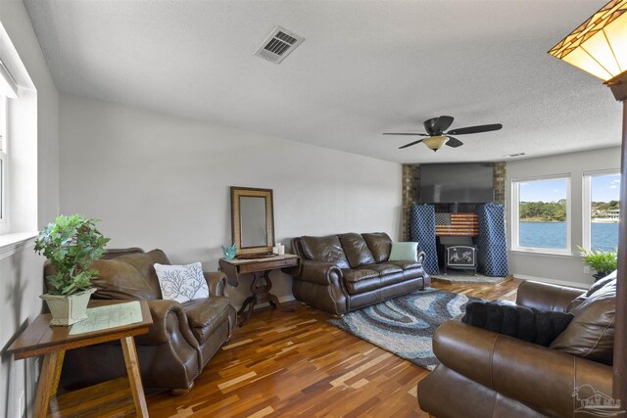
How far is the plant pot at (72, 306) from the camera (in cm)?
142.4
